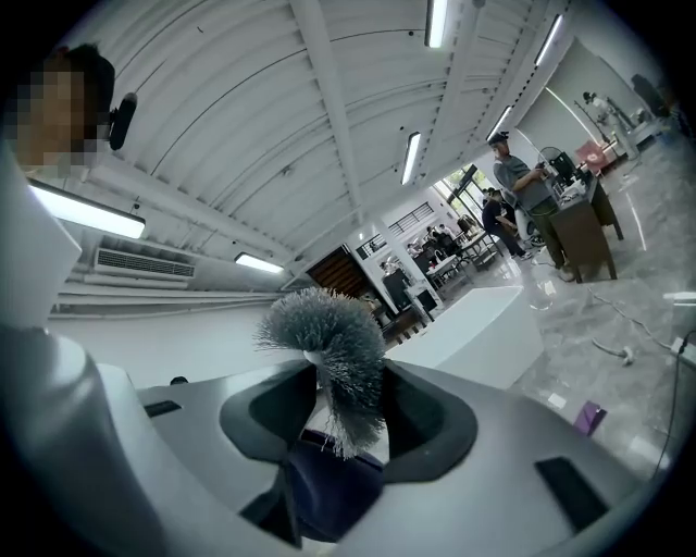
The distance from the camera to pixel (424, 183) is 12.1ft.
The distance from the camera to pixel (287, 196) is 6.8ft.
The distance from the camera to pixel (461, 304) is 4.7ft.
